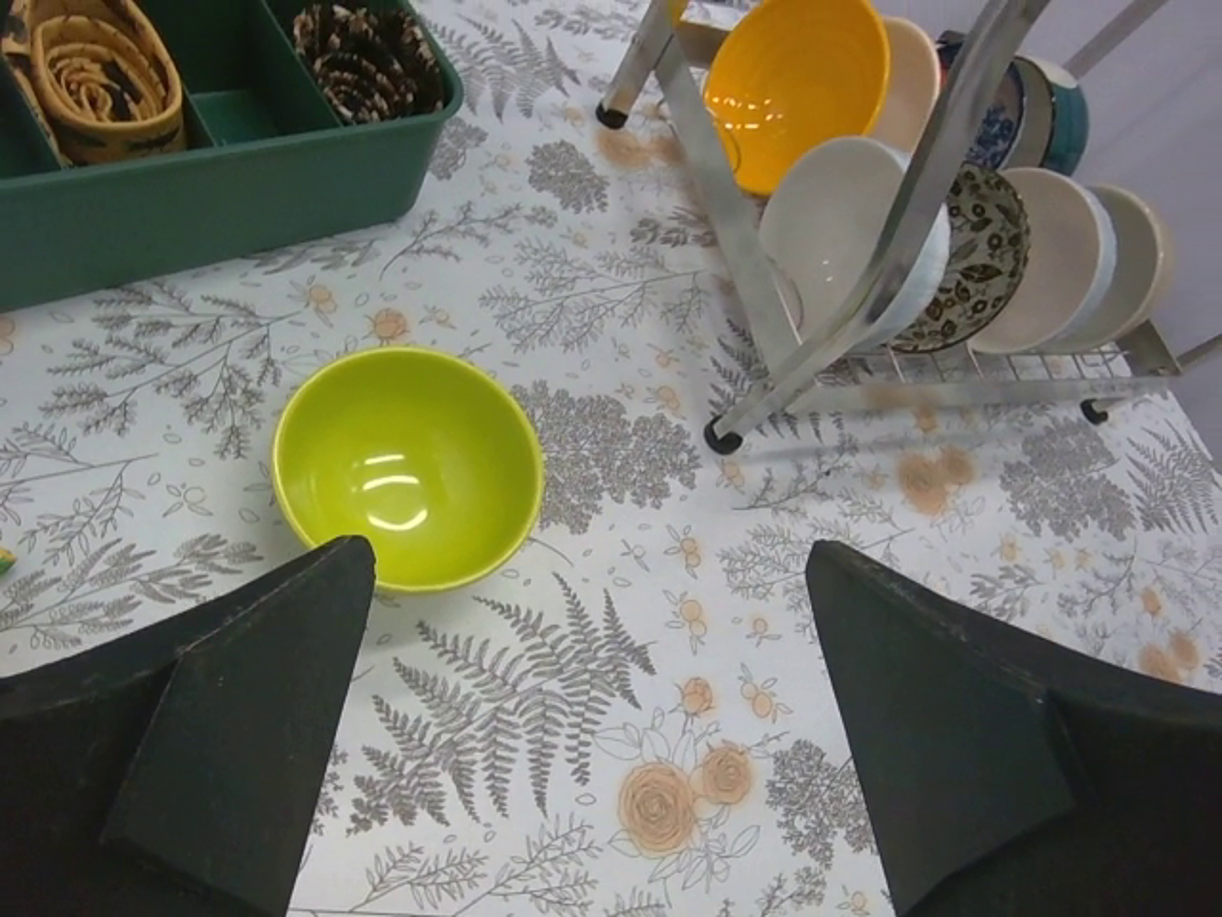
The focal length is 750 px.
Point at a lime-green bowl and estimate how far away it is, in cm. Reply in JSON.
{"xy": [405, 449], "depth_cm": 35.2}
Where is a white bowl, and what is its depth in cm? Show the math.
Pixel: (1072, 266)
Edges: (1033, 348), (1067, 178)
Size in pixels = √((1067 − 1033)² + (348 − 178)²) = 173 px
Real size ≈ 10.3 cm
Distance = focal length × real size / size in pixels = 750 × 10.3 / 173 = 44.7 cm
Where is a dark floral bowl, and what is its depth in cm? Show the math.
Pixel: (990, 234)
Edges: (940, 350), (1006, 183)
Size in pixels = √((1006 − 940)² + (350 − 183)²) = 180 px
Real size ≈ 10.0 cm
Distance = focal length × real size / size in pixels = 750 × 10.0 / 180 = 41.7 cm
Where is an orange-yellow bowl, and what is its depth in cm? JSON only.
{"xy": [799, 71], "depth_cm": 47.3}
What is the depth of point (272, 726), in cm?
10.5
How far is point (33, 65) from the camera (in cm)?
30.8
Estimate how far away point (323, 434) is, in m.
0.325
